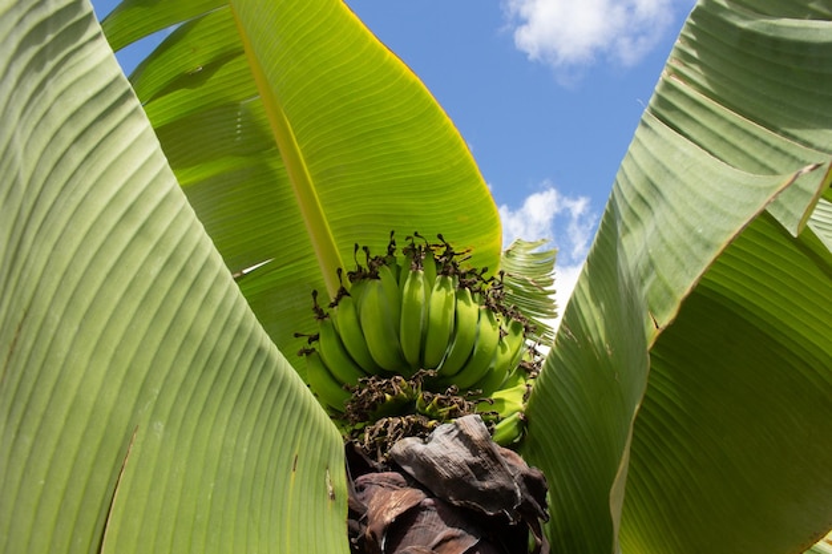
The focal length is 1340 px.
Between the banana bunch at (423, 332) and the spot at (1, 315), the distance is 2.6 feet.
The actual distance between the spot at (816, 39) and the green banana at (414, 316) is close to 2.4 feet.
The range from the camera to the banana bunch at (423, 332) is 6.2 feet.
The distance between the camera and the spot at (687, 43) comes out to 5.1 feet.
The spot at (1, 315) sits 4.0 feet from the camera.
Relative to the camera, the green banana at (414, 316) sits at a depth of 6.2 feet.
